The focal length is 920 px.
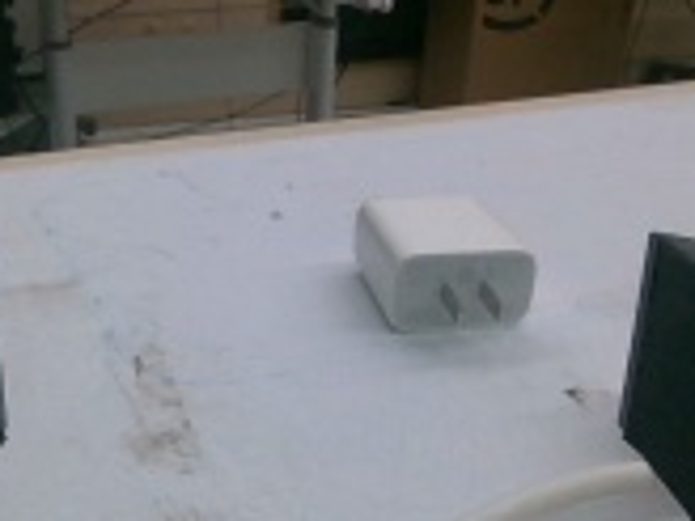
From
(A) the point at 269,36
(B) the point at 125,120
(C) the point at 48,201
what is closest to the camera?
(C) the point at 48,201

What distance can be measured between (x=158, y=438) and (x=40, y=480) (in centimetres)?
3.4

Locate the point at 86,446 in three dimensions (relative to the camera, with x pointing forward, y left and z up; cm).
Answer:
(23.4, 6.9, -4.9)

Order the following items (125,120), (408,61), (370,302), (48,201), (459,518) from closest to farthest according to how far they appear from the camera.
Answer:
(459,518) → (370,302) → (48,201) → (125,120) → (408,61)

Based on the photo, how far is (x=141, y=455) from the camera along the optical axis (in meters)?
0.233

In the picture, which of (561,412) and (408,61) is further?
(408,61)

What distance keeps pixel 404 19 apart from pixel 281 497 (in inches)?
105.90

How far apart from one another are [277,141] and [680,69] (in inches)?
108.81

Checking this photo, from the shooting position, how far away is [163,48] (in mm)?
1913

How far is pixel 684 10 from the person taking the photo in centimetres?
290.2

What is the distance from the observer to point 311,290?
32.5 cm

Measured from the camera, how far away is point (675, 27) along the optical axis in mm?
2925

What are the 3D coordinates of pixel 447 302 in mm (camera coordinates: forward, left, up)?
(298, -30, -14)

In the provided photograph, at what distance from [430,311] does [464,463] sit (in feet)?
0.222

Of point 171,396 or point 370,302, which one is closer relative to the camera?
point 171,396

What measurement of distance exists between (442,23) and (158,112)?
991mm

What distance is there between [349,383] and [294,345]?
27 millimetres

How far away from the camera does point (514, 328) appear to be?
0.310 m

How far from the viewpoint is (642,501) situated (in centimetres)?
23.3

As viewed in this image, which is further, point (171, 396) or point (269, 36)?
point (269, 36)

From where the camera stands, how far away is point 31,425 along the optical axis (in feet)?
0.791

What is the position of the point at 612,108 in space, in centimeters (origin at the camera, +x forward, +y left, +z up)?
(55.6, -15.0, 8.8)

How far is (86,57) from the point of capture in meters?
1.831
